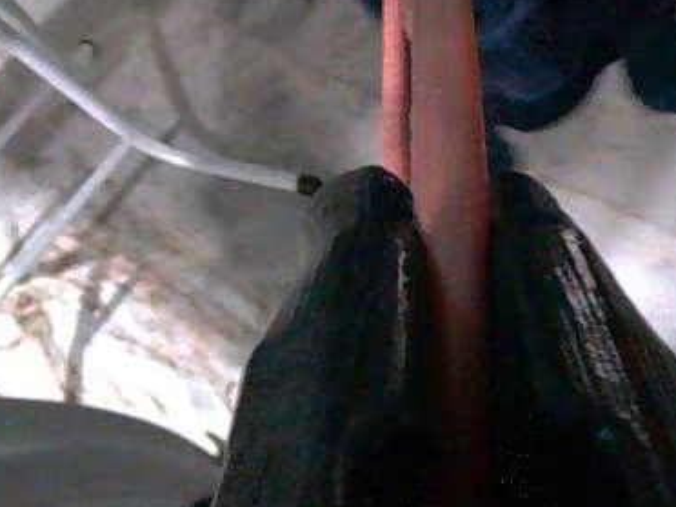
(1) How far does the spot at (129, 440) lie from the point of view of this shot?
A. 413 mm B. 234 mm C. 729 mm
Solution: A. 413 mm
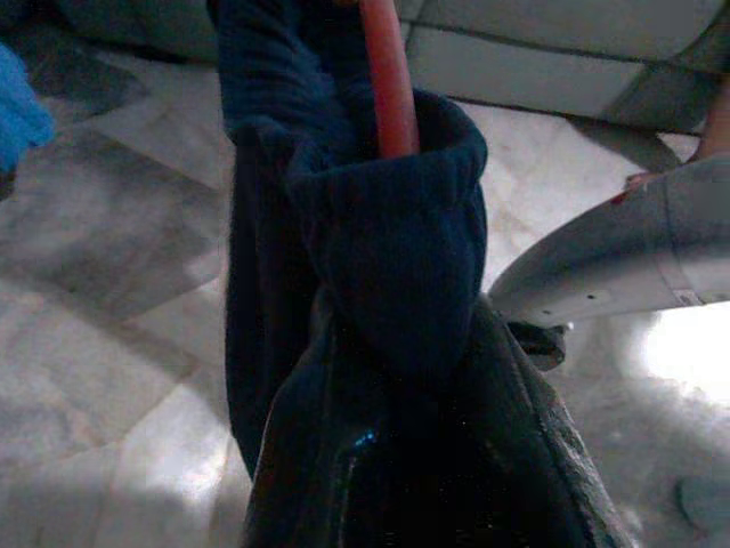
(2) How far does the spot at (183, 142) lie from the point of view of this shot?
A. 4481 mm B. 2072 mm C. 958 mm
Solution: C. 958 mm
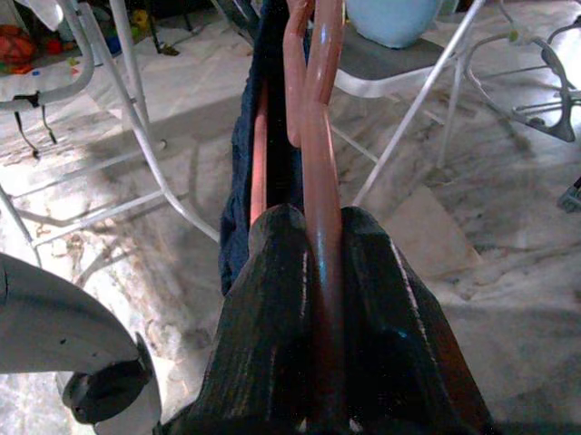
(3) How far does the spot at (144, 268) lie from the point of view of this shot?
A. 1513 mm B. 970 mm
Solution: B. 970 mm
